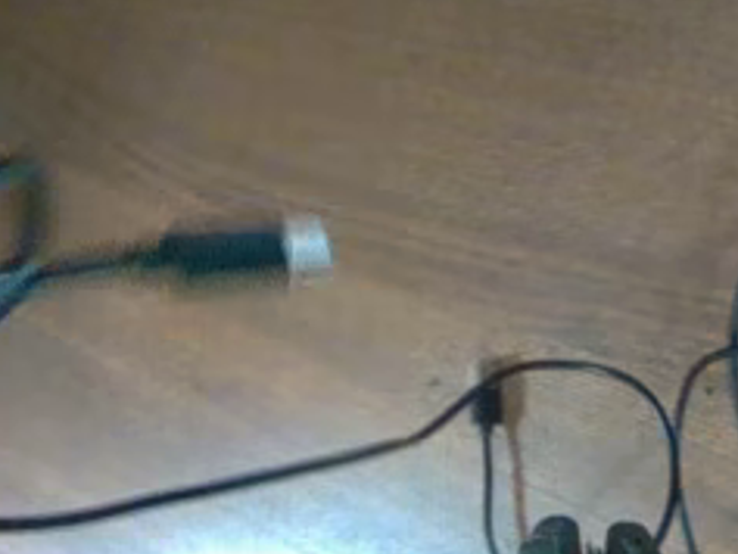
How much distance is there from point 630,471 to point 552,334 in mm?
68

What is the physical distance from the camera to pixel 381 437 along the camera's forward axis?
19.16 inches

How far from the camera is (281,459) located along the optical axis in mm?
527

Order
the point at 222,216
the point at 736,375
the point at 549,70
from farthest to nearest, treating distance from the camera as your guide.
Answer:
1. the point at 222,216
2. the point at 549,70
3. the point at 736,375

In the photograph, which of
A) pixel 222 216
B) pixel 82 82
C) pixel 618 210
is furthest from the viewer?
pixel 82 82

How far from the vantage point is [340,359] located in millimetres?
513

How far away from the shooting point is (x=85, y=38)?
2.356 feet

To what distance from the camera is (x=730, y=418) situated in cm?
37.3

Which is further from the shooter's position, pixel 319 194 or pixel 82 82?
pixel 82 82

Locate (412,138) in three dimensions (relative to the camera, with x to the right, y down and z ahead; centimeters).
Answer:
(2.3, -6.9, 50.8)

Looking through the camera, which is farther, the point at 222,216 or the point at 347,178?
the point at 222,216

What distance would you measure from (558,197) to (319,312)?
14.7 cm

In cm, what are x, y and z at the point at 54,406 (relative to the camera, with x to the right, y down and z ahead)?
(-17.9, 7.5, 66.1)

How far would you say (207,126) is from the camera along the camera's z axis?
0.616m

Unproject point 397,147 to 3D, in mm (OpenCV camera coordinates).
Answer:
(16, -65, 513)

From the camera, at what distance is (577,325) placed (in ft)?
1.394

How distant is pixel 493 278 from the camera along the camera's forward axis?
45.9 cm

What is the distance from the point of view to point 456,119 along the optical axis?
49.1 centimetres

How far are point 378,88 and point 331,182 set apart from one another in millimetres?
54

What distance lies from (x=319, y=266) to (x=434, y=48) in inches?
4.93

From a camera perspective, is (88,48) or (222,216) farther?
(88,48)

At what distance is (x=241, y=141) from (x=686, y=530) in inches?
13.18

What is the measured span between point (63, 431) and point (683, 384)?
39.7 centimetres
